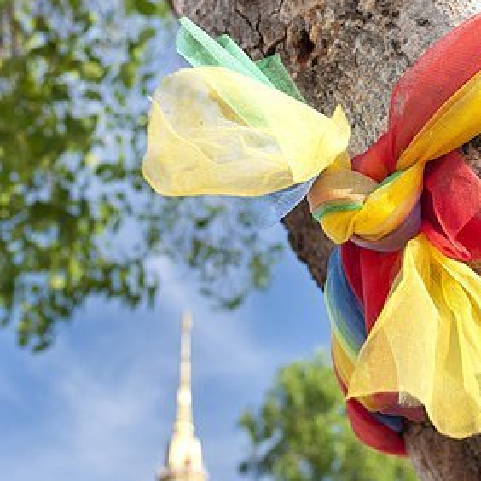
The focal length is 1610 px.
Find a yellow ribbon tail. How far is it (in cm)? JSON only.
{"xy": [234, 137], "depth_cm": 110.9}
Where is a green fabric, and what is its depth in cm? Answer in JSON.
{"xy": [232, 58], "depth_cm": 116.6}
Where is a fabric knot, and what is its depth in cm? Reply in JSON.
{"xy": [367, 205], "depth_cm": 111.6}
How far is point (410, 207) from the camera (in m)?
1.123
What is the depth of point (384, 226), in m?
1.124
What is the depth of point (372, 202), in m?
1.115
